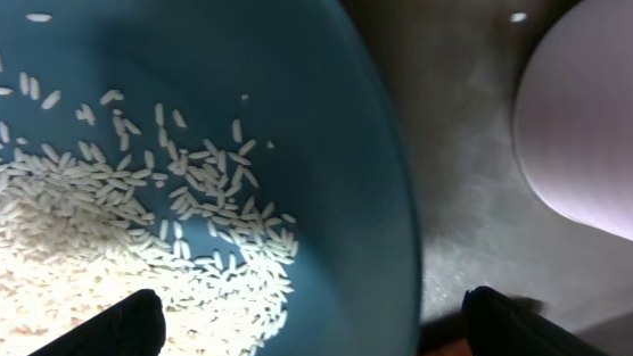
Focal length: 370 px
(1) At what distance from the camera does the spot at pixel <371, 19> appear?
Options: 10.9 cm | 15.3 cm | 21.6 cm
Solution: 10.9 cm
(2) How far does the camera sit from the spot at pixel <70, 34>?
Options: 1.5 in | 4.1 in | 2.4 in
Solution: 4.1 in
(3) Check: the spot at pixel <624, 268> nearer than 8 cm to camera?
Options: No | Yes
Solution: No
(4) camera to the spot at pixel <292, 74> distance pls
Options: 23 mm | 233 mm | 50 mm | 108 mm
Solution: 108 mm
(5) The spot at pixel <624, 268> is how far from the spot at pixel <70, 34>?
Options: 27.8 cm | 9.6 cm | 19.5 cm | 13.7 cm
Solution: 19.5 cm
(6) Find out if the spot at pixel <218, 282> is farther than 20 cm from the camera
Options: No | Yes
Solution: No
